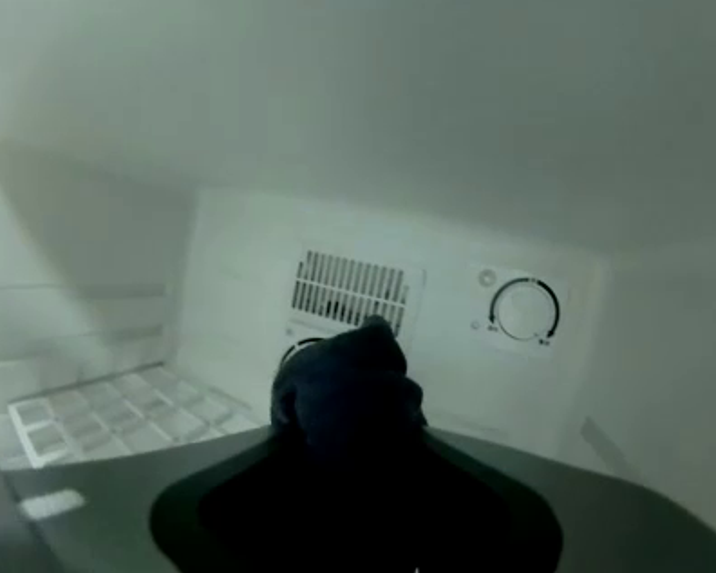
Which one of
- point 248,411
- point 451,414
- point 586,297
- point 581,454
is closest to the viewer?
point 581,454

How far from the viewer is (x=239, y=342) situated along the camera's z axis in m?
0.231

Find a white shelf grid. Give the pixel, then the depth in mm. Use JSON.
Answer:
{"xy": [120, 409], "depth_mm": 162}

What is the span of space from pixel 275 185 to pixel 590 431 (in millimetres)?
259

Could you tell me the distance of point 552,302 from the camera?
151 millimetres

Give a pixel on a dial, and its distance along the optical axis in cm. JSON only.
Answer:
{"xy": [521, 311], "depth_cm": 15.8}

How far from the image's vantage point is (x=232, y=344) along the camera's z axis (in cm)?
23.4

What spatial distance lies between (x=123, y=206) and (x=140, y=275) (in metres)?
0.061

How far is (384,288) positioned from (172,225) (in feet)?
0.672

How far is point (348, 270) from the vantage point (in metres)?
0.197

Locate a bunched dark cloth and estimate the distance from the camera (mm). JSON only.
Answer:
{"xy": [346, 378], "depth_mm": 85}

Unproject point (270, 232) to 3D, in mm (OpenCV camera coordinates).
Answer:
(-73, -45, 218)

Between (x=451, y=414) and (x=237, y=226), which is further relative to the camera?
(x=237, y=226)

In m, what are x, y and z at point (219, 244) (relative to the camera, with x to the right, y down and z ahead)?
(-0.128, -0.039, 0.237)

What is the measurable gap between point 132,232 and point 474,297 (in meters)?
0.271

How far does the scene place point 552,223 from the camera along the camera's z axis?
0.123 meters

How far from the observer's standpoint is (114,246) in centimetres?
17.8

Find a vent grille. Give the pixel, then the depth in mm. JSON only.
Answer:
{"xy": [355, 286], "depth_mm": 196}

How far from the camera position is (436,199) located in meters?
0.145

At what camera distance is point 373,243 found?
190 millimetres

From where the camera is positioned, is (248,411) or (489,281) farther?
(248,411)
